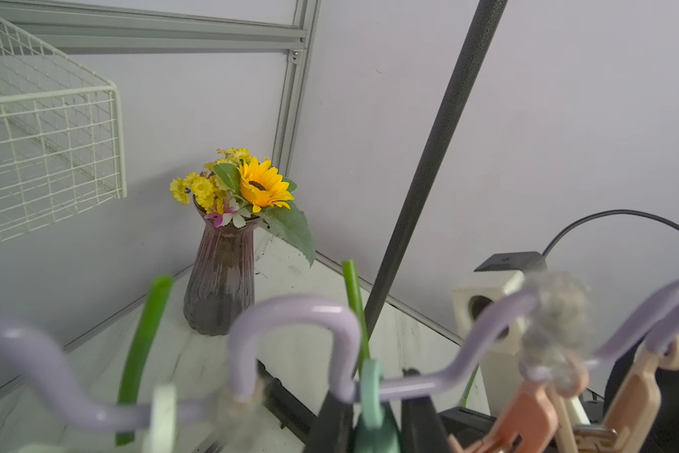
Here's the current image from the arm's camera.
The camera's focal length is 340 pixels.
[INFO] fingertips to the peach plastic clothespin near [620, 443]: 111 mm
